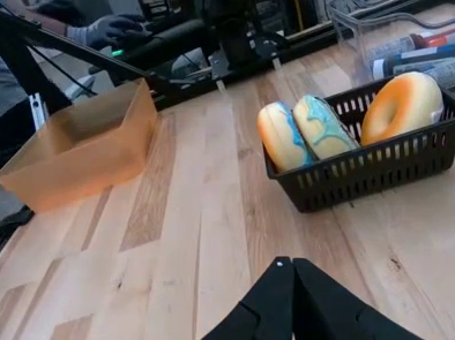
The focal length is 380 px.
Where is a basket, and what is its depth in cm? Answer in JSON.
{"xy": [403, 159], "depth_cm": 28.8}
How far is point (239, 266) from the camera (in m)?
0.301
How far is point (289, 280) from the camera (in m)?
0.087
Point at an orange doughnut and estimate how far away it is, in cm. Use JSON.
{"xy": [407, 108], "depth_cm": 28.9}
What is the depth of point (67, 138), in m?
0.686
